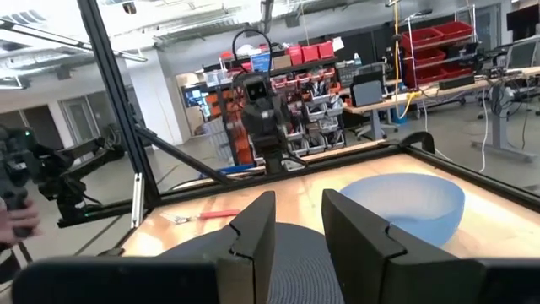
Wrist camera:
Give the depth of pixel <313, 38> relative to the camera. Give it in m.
4.76 m
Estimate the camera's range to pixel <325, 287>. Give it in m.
0.34 m
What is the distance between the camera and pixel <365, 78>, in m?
2.23 m
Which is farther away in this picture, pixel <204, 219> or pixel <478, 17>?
Pixel <478, 17>
